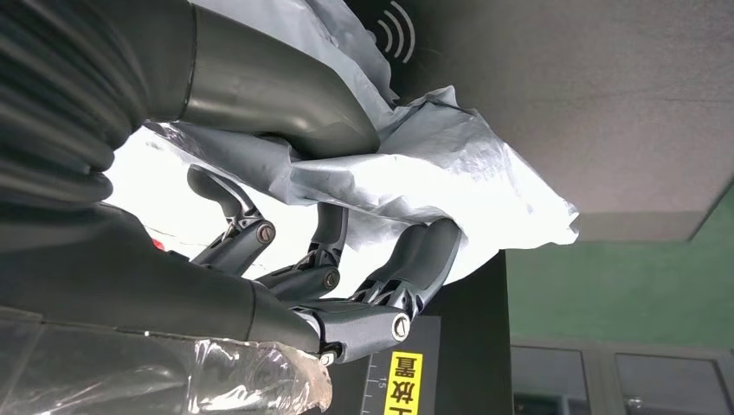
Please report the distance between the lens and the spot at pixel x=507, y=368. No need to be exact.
about 24 centimeters
